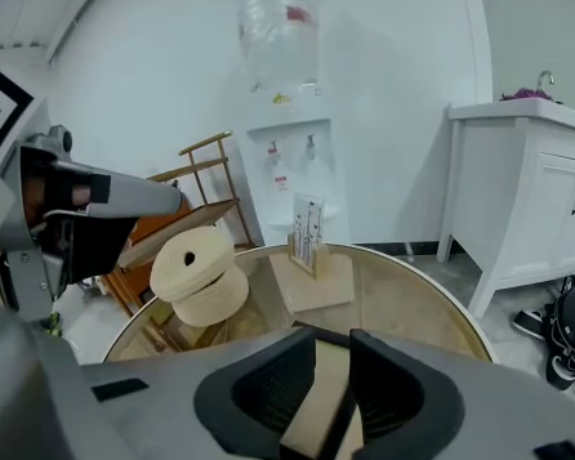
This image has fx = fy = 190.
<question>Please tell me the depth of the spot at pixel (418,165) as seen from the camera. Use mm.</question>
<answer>Roughly 753 millimeters.</answer>
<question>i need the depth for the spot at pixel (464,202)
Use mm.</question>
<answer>Roughly 613 millimeters.</answer>
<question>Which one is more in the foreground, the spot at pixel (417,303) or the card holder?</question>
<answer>The spot at pixel (417,303).</answer>
